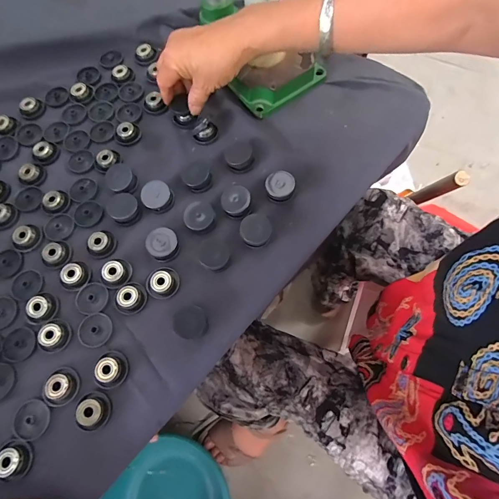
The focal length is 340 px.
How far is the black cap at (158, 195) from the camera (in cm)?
38.0
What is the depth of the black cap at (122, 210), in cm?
38.1
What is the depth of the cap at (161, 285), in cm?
35.1
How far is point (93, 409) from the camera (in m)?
0.302
